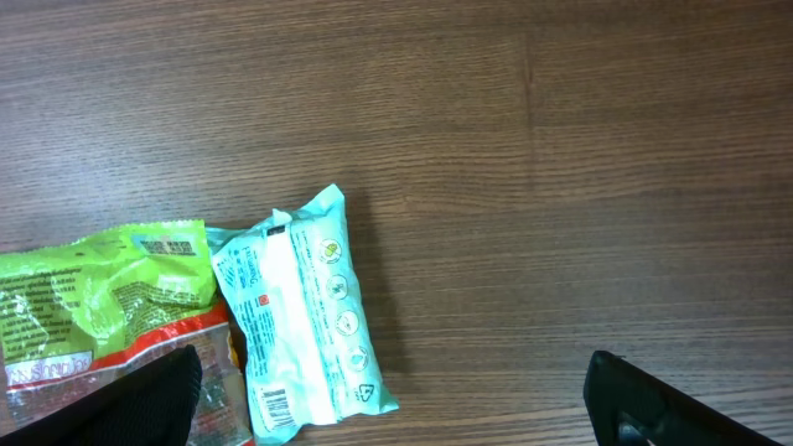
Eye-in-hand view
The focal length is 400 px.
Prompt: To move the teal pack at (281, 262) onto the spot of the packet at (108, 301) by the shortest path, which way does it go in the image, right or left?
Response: left

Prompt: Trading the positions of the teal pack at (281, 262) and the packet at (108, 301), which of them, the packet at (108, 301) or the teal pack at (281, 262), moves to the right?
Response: the packet

